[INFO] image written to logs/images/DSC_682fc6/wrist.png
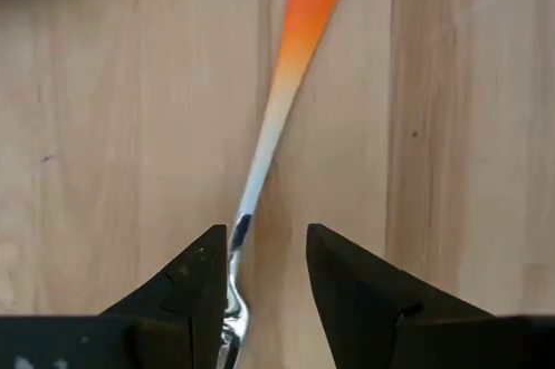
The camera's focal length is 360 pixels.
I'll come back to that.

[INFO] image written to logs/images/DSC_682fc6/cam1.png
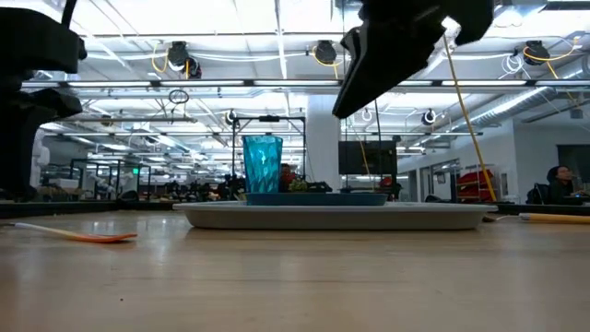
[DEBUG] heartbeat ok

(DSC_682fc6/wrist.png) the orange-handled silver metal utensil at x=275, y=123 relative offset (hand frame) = Right by 7 millimetres, up by 29 millimetres, forward by 45 millimetres
